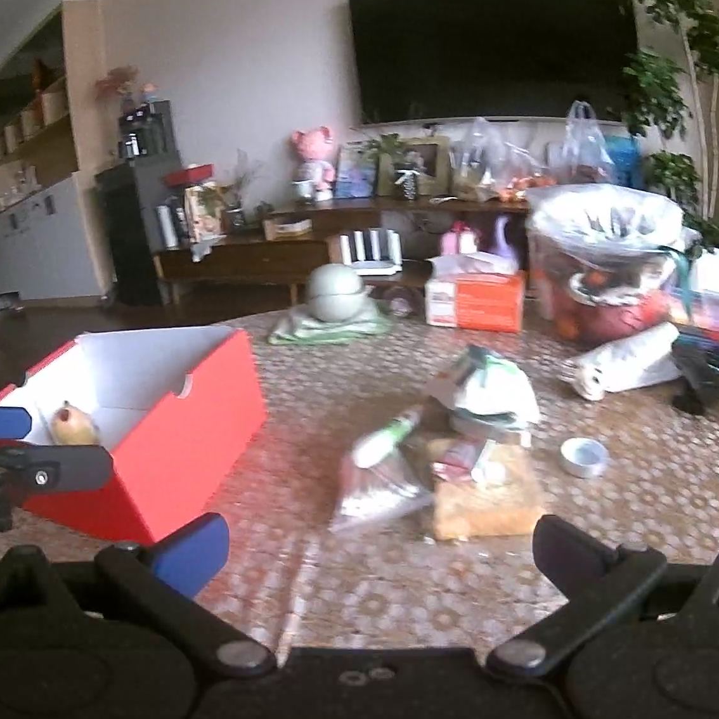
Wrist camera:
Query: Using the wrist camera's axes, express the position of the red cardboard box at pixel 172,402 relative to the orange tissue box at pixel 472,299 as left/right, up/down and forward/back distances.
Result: 29.3 cm to the left / 14.5 cm down / 27.7 cm back
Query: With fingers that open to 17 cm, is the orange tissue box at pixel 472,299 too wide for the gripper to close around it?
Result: no
